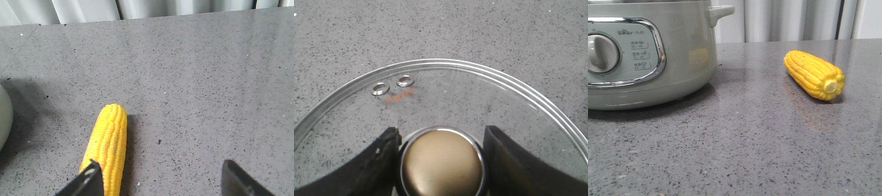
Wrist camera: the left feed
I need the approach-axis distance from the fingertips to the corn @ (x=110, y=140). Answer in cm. 18.1 centimeters.
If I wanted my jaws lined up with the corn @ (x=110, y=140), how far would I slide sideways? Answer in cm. Left by 5.9 centimeters.
